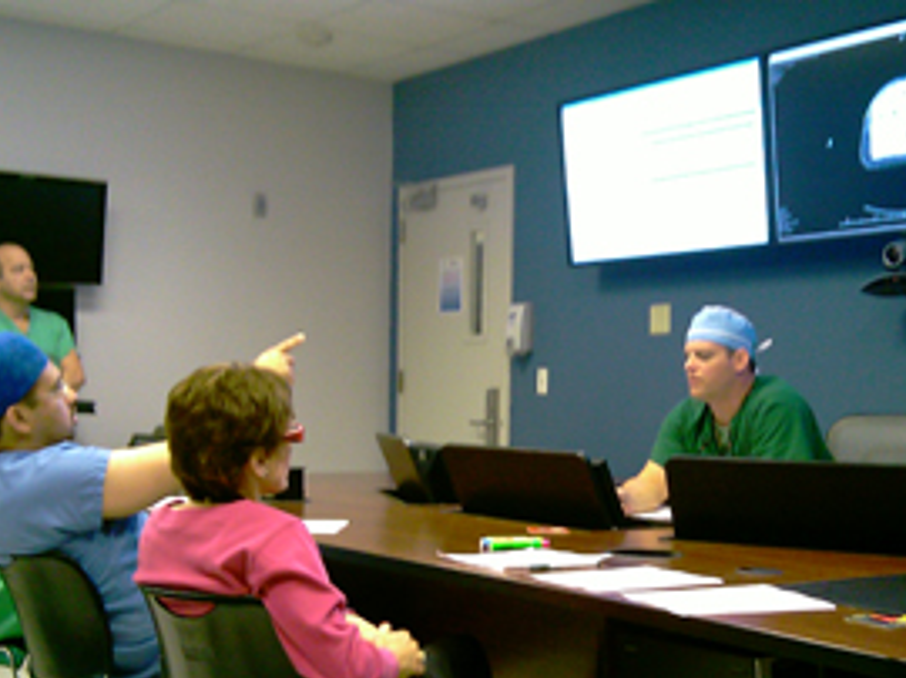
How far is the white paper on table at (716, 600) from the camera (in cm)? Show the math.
Edge pixels: (623, 594), (835, 609)
Physical span: about 31.3 cm
Span in the image = sqrt((835 - 623)^2 + (609 - 594)^2) = 213 px
Focal length: about 1240 px
Distance from the camera = focal length * physical span / span in the image = 1240 * 31.3 / 213 = 182.2 cm
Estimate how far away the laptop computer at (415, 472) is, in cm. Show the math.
Edge pixels: (376, 434), (455, 502)
Physical span: about 28.1 cm
Span in the image = sqrt((455 - 376)^2 + (502 - 434)^2) = 104 px
Distance from the camera = focal length * physical span / span in the image = 1240 * 28.1 / 104 = 335.0 cm
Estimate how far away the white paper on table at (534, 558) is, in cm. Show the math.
Edge pixels: (447, 559), (607, 554)
Physical span: about 29.3 cm
Span in the image = sqrt((607 - 447)^2 + (559 - 554)^2) = 160 px
Distance from the camera = focal length * physical span / span in the image = 1240 * 29.3 / 160 = 227.1 cm
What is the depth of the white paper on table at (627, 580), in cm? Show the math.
Edge pixels: (533, 575), (721, 583)
Physical span: about 31.0 cm
Span in the image = sqrt((721 - 533)^2 + (583 - 575)^2) = 188 px
Distance from the camera = focal length * physical span / span in the image = 1240 * 31.0 / 188 = 204.5 cm
